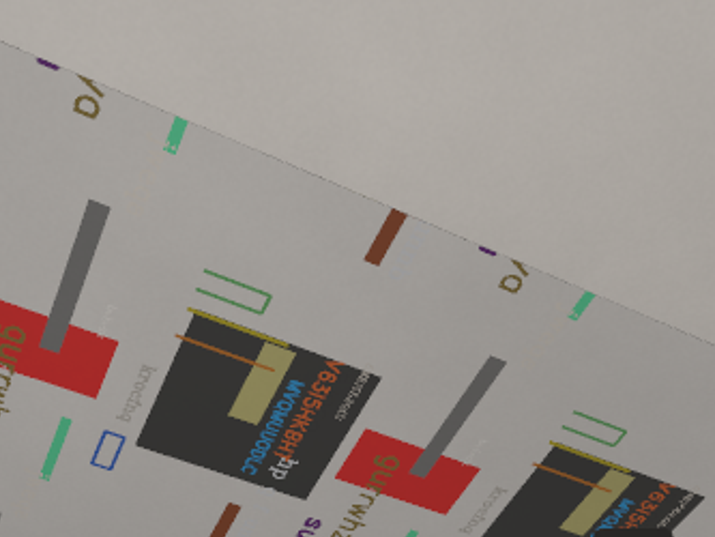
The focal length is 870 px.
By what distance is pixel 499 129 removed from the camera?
0.127 metres

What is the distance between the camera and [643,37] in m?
0.122

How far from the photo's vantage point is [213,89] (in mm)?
121

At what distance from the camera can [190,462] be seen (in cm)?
15.3

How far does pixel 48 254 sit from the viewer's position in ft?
0.431

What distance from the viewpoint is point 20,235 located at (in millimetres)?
130
